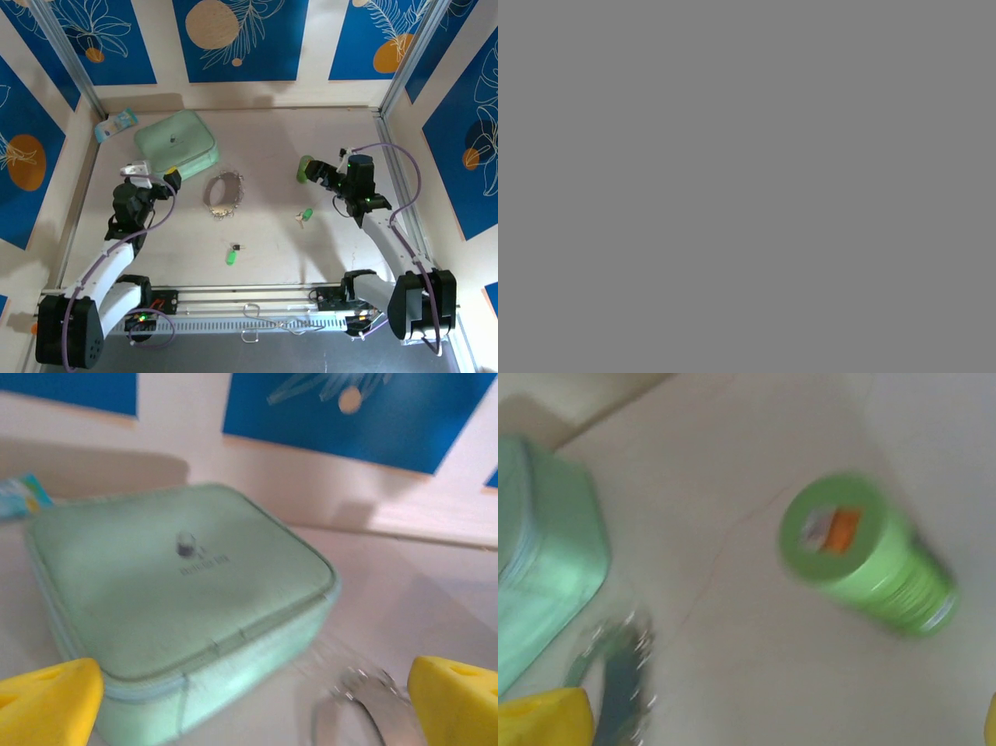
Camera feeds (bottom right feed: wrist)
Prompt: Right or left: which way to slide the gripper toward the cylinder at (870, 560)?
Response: Right

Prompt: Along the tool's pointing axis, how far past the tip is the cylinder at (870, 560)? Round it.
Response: Approx. 7 centimeters

